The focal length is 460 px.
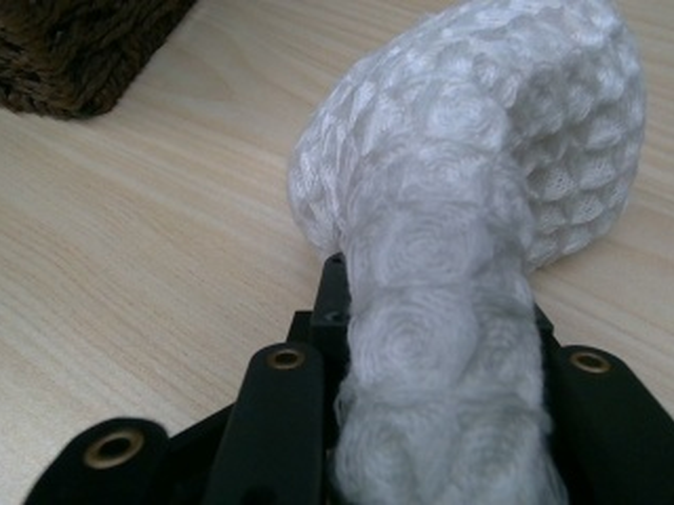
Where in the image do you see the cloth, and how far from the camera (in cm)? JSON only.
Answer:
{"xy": [479, 190], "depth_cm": 7.0}

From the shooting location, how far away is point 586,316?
0.12 meters

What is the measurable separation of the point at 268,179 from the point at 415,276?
96 mm

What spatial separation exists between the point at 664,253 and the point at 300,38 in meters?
0.15

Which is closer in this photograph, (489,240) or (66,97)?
(489,240)

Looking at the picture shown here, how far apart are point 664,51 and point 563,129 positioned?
14.4cm

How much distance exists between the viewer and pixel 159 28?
18.2 centimetres

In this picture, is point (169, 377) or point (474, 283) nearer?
point (474, 283)

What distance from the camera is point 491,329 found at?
0.208 feet

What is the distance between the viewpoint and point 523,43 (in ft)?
0.26

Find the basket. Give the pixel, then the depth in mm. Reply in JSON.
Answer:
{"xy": [47, 53], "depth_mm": 143}

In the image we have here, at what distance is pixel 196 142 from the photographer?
161 millimetres

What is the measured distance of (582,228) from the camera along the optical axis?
10.7 centimetres

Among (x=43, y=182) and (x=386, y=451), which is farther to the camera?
(x=43, y=182)

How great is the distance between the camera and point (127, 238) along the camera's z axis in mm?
142

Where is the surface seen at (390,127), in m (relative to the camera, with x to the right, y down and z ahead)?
(0.010, -0.022, 0.081)

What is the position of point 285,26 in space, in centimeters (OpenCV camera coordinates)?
(-2.1, -9.4, 19.1)

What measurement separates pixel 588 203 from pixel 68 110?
0.17 m

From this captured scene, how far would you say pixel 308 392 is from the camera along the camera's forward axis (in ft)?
0.22
